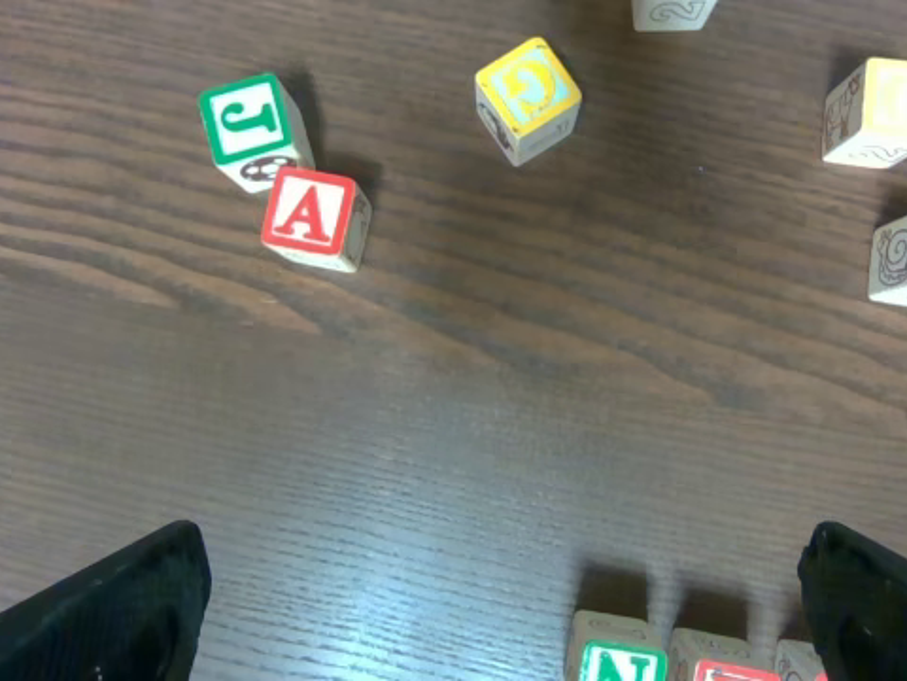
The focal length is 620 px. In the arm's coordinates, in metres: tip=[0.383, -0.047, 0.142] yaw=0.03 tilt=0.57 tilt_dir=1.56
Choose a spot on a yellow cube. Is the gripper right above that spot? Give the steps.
Yellow cube: pixel (887, 103)
Spot straight below the gripper: (487, 468)
Gap right in the image ≈ 0.147 m
Gap up in the image ≈ 0.139 m
Image right, in the arm's axes = (cos(yaw), sin(yaw)) = (cos(0.03), sin(0.03)) = (1.000, 0.030)
Image up, in the arm's axes = (-sin(yaw), cos(yaw)) = (-0.030, 1.000)
Move = gap right * image right + gap up * image up = 0.147 * (1.000, 0.030) + 0.139 * (-0.030, 1.000) = (0.143, 0.143) m
Goal = tip + move = (0.383, -0.047) + (0.143, 0.143) = (0.526, 0.096) m
Length of the move = sqrt(0.143^2 + 0.143^2) = 0.202 m
Lined up (within 0.02 m)? 0.202 >= 0.02, so no
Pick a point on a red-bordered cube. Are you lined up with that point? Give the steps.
Red-bordered cube: pixel (320, 210)
Spot straight below the gripper: (487, 468)
Gap right in the image ≈ -0.062 m
Gap up in the image ≈ 0.095 m
Image right, in the arm's axes = (cos(yaw), sin(yaw)) = (cos(0.03), sin(0.03)) = (1.000, 0.030)
Image up, in the arm's axes = (-sin(yaw), cos(yaw)) = (-0.030, 1.000)
Move = gap right * image right + gap up * image up = -0.062 * (1.000, 0.030) + 0.095 * (-0.030, 1.000) = (-0.065, 0.093) m
Goal = tip + move = (0.383, -0.047) + (-0.065, 0.093) = (0.318, 0.046) m
Length of the move = sqrt((-0.065)^2 + 0.093^2) = 0.113 m
Lined up (within 0.02 m)? 0.113 >= 0.02, so no
